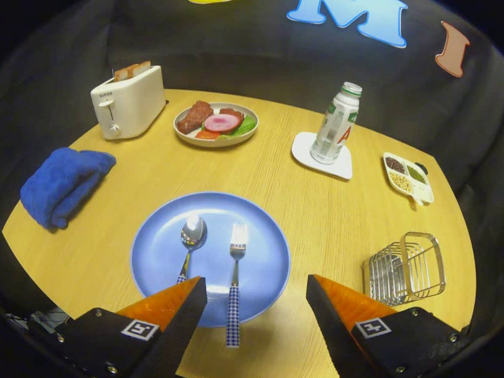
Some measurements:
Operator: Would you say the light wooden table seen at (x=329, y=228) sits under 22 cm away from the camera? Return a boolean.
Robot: false
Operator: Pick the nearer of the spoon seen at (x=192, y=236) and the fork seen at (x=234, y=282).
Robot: fork
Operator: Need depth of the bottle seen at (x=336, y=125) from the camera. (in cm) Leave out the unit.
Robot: 34.7
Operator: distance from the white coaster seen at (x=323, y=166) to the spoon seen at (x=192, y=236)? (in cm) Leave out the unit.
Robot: 30.2
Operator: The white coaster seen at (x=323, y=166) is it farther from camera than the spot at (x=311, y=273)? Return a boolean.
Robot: true
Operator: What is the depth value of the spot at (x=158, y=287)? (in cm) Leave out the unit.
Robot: 19.9
